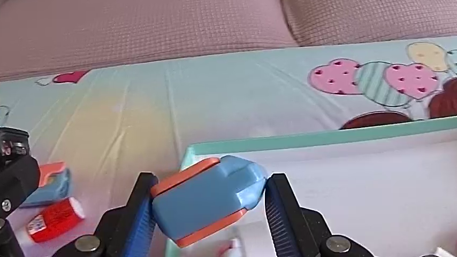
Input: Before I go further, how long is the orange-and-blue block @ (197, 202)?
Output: 4 cm
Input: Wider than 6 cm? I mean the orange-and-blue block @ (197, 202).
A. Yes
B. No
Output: B
